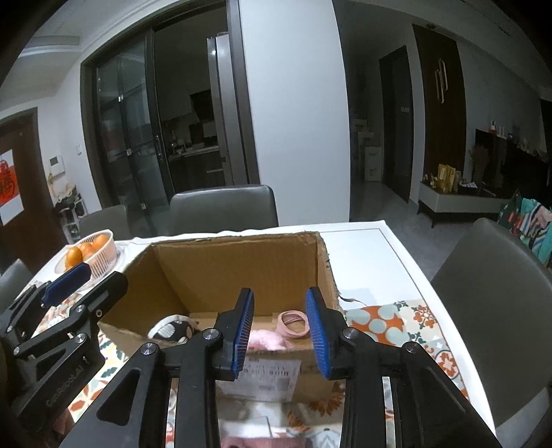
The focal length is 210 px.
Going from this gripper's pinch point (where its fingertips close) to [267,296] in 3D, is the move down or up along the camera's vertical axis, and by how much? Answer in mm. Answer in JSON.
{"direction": "down", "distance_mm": 45}

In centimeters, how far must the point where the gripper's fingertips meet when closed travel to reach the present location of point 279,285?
14.9

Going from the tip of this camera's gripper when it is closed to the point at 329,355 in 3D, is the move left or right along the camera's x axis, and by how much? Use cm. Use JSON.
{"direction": "right", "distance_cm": 1.8}

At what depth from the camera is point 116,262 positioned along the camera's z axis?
1.662 feet

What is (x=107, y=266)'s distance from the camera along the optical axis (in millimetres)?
470

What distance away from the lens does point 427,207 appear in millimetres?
1908

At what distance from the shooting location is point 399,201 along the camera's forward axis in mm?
2454

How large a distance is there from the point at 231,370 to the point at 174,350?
0.025 m

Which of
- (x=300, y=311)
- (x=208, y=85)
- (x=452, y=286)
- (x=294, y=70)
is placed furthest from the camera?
(x=208, y=85)

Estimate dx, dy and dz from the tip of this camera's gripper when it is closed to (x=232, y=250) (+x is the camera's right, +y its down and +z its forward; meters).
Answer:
(-0.057, -0.022, 0.122)

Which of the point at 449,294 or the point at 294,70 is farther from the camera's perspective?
the point at 294,70

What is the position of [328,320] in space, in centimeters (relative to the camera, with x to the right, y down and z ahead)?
(2.2, 3.7, 8.9)

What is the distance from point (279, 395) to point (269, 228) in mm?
443

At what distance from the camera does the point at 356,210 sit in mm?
2316

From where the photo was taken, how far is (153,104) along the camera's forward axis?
113.1 cm

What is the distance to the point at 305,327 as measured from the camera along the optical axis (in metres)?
0.270

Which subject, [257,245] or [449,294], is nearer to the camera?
[257,245]

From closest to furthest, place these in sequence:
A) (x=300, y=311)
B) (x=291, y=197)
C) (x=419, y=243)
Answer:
(x=300, y=311)
(x=291, y=197)
(x=419, y=243)

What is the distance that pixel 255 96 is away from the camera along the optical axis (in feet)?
3.470

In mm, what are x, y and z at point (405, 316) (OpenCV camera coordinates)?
(202, 126, 280)

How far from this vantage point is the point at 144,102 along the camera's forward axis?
3.713ft

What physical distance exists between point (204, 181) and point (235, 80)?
2.462m

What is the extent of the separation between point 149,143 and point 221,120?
0.596 meters

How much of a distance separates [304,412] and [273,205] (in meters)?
0.501

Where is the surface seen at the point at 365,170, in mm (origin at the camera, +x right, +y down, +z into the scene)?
(1373, -1077, 3080)

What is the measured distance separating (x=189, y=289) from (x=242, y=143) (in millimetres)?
1222

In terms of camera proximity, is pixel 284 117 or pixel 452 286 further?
pixel 284 117
